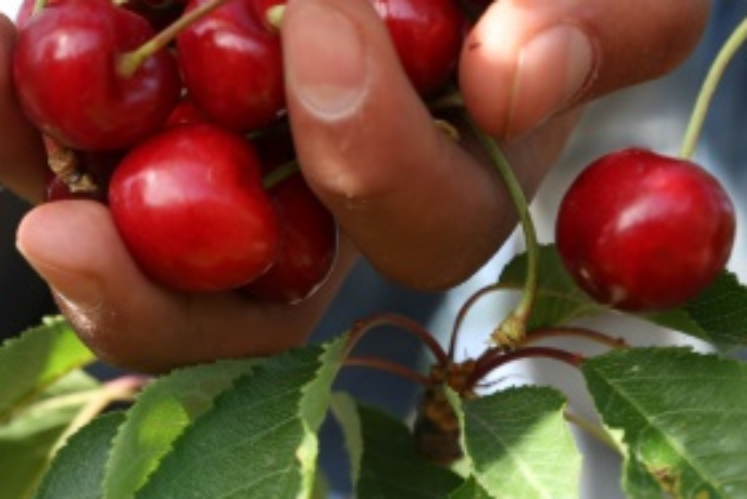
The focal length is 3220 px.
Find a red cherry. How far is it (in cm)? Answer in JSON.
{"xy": [644, 230], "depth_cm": 43.6}
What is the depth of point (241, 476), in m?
0.405
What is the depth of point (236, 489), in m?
0.402
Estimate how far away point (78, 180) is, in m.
0.477
